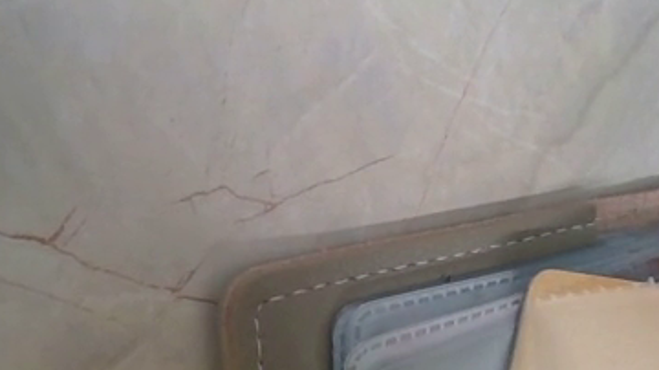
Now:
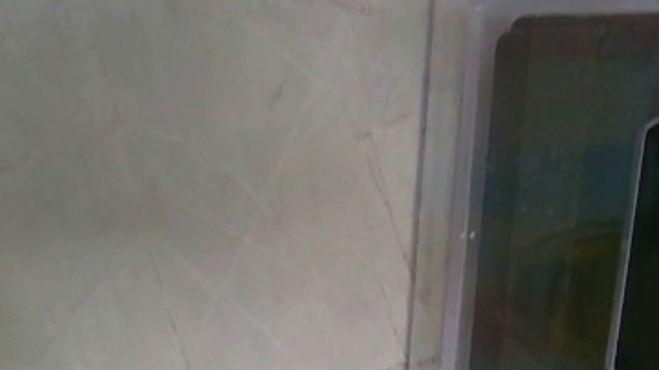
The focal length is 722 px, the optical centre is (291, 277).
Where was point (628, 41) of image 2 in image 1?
out of view
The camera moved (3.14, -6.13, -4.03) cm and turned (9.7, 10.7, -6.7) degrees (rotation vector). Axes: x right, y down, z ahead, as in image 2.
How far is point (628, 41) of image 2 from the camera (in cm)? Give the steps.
In image 1: out of view, so can't triangulate
Depth ≈ 13.6 cm
